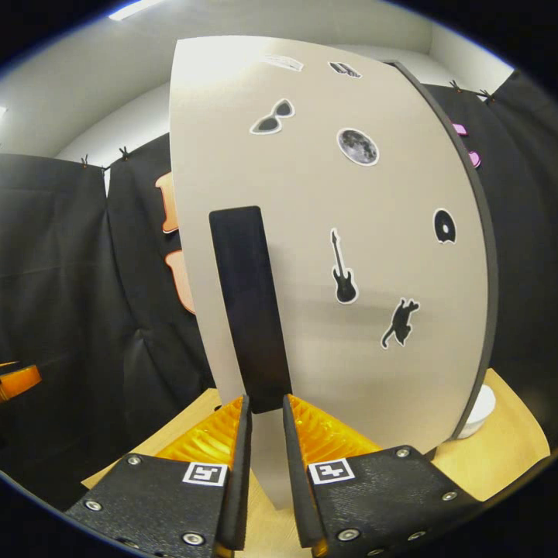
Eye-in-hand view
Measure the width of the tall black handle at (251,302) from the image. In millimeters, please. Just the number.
26

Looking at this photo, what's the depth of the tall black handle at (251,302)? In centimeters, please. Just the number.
12.8

